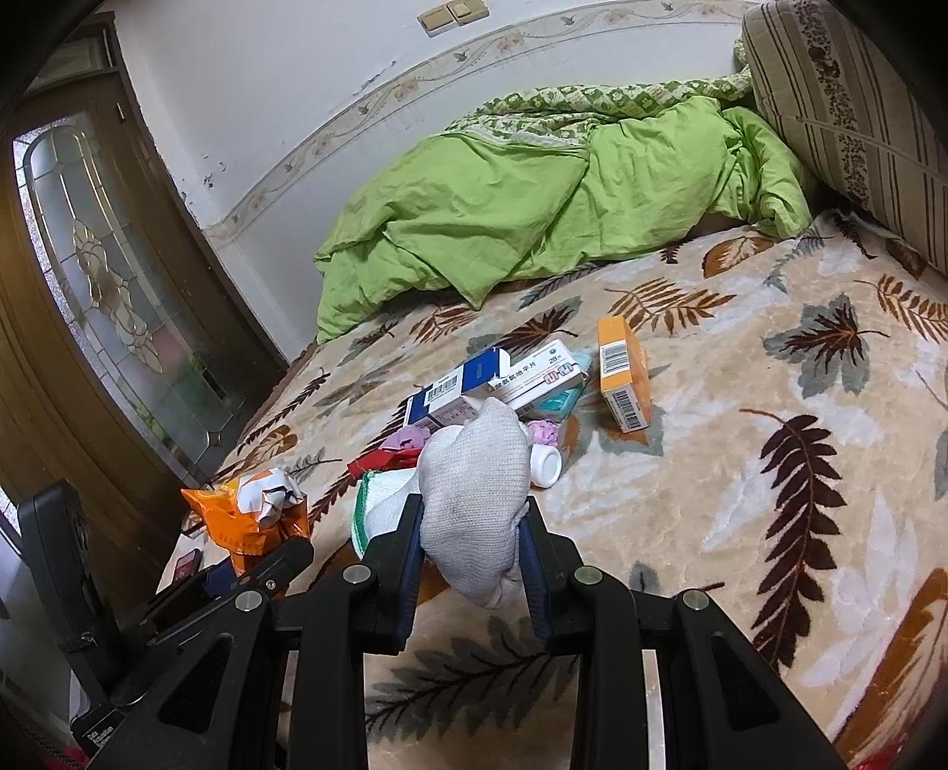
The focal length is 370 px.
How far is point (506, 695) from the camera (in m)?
0.143
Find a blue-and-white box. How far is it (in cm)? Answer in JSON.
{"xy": [457, 385], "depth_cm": 29.4}
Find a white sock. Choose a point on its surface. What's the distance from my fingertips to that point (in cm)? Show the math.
Where the fingertips would meet: at (470, 509), depth ≈ 12.9 cm
White sock: at (474, 492), depth ≈ 10.9 cm
Ahead = object depth − fingertip depth = 10.9 − 12.9 = -2.0 cm
Right of the fingertips ≈ 0.1 cm
Down from the fingertips ≈ -1.1 cm
Total distance = √(ahead² + right² + down²) = √((-2.0)² + 0.1² + (-1.1)²) = 2.3 cm
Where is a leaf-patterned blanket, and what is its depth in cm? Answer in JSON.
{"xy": [741, 504], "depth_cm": 16.2}
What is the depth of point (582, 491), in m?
0.235
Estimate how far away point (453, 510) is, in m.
0.107
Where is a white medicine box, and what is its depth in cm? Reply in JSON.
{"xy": [543, 377], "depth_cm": 30.6}
